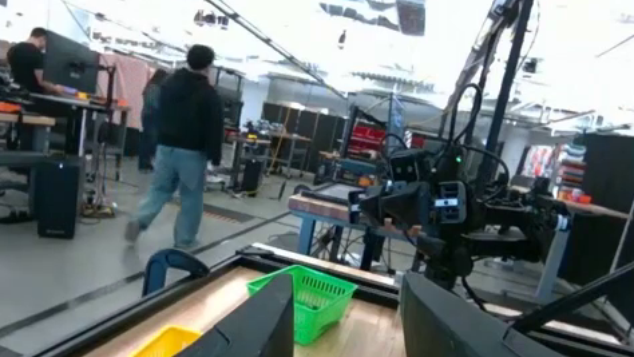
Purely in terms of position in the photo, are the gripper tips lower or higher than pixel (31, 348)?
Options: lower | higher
higher
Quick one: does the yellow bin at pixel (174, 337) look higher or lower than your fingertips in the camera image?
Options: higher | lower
lower
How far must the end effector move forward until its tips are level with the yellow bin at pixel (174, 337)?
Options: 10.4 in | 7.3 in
10.4 in
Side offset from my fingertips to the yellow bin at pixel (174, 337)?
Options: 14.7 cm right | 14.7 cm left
14.7 cm left
